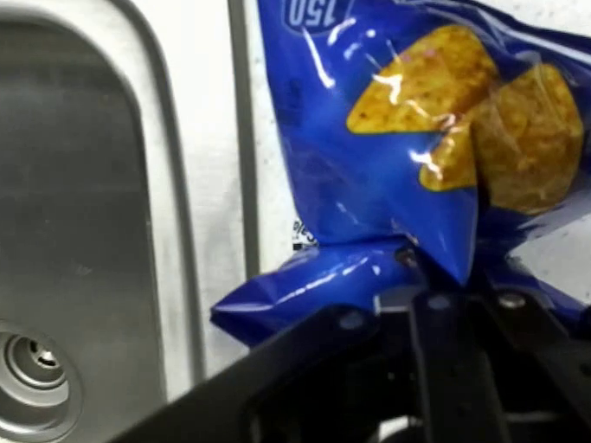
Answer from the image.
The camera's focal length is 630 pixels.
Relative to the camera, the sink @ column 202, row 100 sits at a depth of 10 inches.
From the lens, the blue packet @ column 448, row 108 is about 5 inches away.
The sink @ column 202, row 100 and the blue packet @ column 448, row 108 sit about 6 inches from each other.
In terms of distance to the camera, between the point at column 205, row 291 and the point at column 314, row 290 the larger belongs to the point at column 205, row 291.
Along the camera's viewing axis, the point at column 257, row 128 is 10 inches out.
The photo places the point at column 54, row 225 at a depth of 18 inches.
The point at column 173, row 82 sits 10 inches from the camera.
